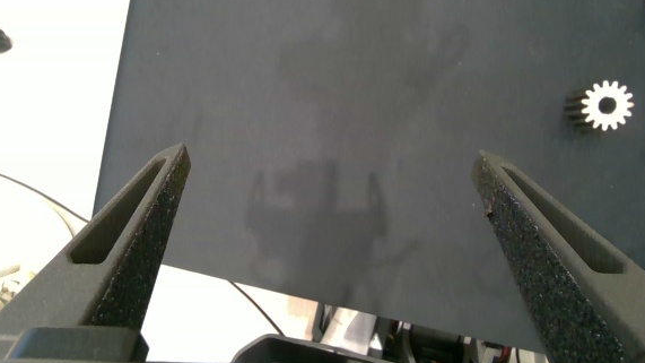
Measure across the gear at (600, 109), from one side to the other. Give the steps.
Physical size ≈ 3.6 cm
Edges: (591, 89), (609, 127)
Size in the image = √((609 − 591)² + (127 − 89)²) = 42 px
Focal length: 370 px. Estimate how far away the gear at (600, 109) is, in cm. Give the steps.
Distance = focal length × physical size / size in the image = 370 × 3.6 / 42 = 31.7 cm
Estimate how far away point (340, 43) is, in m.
0.347
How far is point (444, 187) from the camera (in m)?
0.349
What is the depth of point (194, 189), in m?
0.361
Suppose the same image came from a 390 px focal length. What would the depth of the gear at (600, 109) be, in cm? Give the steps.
Distance = focal length × physical size / size in the image = 390 × 3.6 / 42 = 33.4 cm
